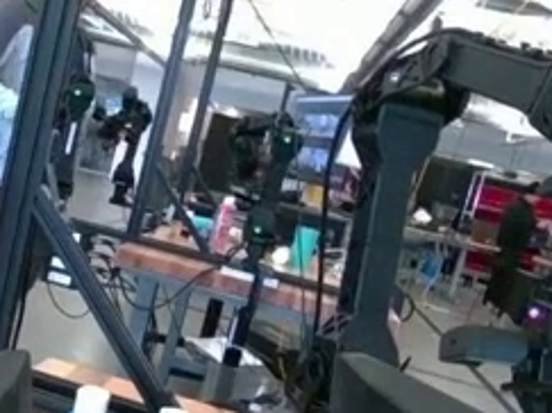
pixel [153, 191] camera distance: 2.38 meters.
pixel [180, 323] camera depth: 3.23 meters.
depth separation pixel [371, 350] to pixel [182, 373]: 2.61 meters.
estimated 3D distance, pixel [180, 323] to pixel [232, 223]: 0.99 meters.
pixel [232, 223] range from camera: 2.41 meters.
